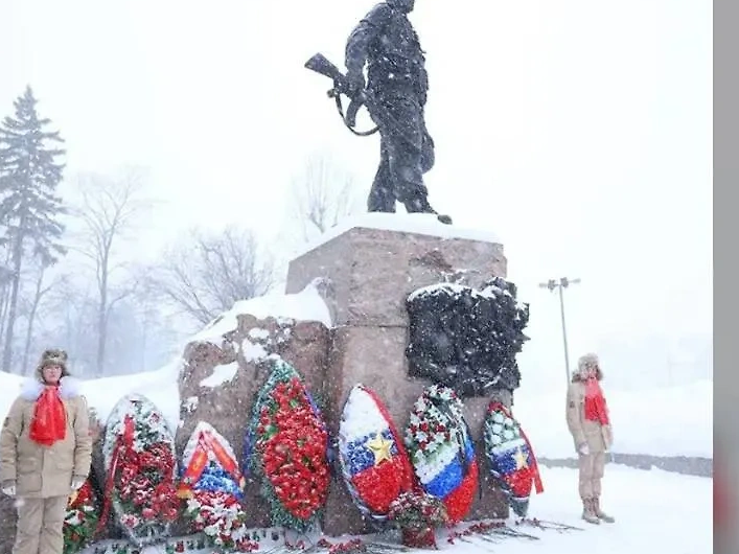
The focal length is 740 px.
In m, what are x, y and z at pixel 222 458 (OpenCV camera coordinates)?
(-1.08, 1.33, 5.38)

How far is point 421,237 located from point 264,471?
7.83 feet

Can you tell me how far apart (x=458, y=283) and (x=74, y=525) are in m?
3.54

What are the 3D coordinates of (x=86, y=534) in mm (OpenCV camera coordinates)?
(-1904, 1732, 4925)

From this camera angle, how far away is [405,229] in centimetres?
641

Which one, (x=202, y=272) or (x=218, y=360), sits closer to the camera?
(x=218, y=360)

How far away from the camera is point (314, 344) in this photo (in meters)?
6.16

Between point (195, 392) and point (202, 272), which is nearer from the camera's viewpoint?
point (195, 392)

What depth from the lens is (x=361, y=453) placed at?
218 inches

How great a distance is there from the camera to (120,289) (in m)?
29.2

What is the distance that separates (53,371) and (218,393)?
1548 millimetres

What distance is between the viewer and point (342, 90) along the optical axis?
6828mm

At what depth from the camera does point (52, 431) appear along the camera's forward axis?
4.23 m

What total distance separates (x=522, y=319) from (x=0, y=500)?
14.2 ft

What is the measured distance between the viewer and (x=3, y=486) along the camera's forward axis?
4.16 meters

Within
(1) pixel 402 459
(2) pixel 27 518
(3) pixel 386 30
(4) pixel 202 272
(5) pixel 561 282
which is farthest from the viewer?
(4) pixel 202 272

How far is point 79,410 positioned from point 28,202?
25.1 meters

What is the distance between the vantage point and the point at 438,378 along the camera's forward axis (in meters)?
6.19

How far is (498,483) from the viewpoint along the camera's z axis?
20.5 feet

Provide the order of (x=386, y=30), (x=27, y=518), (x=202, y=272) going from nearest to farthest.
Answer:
1. (x=27, y=518)
2. (x=386, y=30)
3. (x=202, y=272)

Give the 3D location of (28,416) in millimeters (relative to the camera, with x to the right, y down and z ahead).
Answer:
(-1994, 817, 4271)

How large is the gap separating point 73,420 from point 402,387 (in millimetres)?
2673

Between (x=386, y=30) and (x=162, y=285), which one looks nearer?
(x=386, y=30)
